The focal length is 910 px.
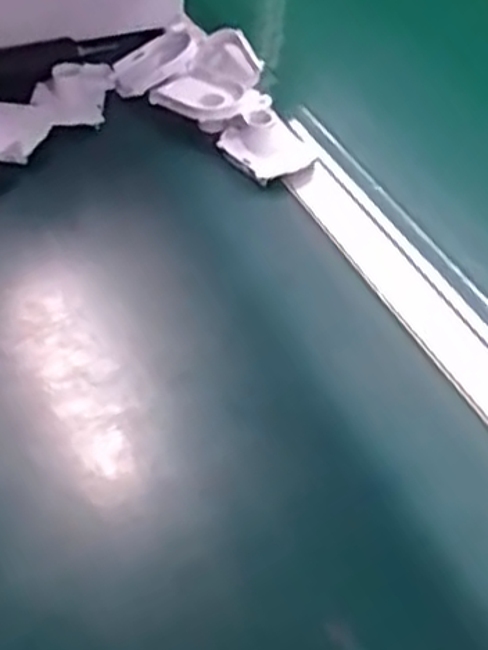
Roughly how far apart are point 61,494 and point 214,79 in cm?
46.0

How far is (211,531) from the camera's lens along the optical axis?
0.54m

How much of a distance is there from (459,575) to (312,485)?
0.10 m

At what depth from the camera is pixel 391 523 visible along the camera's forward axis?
1.720 ft

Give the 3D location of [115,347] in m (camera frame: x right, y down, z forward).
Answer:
(-0.088, 0.016, 0.628)

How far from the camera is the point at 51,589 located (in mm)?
521

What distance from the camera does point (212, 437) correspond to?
1.887 feet

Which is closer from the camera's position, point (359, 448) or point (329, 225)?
point (359, 448)

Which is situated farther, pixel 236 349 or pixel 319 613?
pixel 236 349

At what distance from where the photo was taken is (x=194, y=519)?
21.37 inches

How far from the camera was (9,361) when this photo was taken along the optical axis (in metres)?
0.62

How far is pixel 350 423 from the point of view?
0.58 metres

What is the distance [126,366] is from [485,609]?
0.28m

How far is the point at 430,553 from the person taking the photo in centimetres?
51.2

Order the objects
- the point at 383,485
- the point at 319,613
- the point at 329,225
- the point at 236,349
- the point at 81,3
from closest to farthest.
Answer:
the point at 319,613 < the point at 383,485 < the point at 236,349 < the point at 329,225 < the point at 81,3

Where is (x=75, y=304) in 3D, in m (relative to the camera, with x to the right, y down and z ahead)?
(-0.121, -0.014, 0.659)

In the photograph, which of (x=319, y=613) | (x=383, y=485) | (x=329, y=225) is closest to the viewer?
(x=319, y=613)

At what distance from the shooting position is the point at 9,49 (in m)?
0.85

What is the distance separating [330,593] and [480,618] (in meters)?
0.08

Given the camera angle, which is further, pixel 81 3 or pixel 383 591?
pixel 81 3

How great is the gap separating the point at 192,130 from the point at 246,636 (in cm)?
46.7

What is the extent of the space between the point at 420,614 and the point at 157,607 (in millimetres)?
146

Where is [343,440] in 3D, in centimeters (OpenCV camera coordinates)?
(6.3, 7.3, 57.1)
